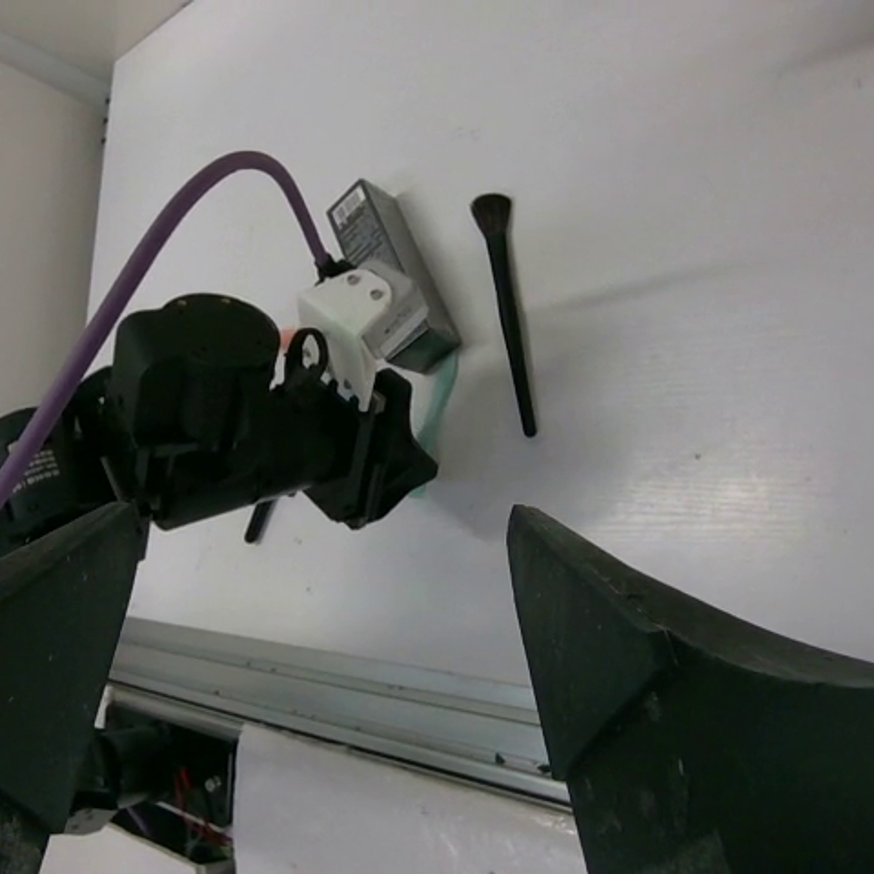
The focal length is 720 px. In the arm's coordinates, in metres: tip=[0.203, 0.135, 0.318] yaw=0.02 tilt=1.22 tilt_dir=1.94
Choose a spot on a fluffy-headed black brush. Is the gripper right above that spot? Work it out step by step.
Fluffy-headed black brush: at (490, 210)
Going straight down, the gripper lands at: (742, 560)
Gap right in the image ≈ -0.132 m
Gap up in the image ≈ 0.241 m
Image right, in the arm's axes = (cos(yaw), sin(yaw)) = (cos(0.02), sin(0.02)) = (1.000, 0.020)
Image up, in the arm's axes = (-sin(yaw), cos(yaw)) = (-0.020, 1.000)
Move = gap right × image right + gap up × image up = -0.132 × (1.000, 0.020) + 0.241 × (-0.020, 1.000) = (-0.137, 0.238) m
Target = tip + move = (0.203, 0.135) + (-0.137, 0.238) = (0.066, 0.373) m
Length of the move = √((-0.137)² + 0.238²) = 0.275 m
Lined up (within 0.02 m)? 0.275 ≥ 0.02, so no
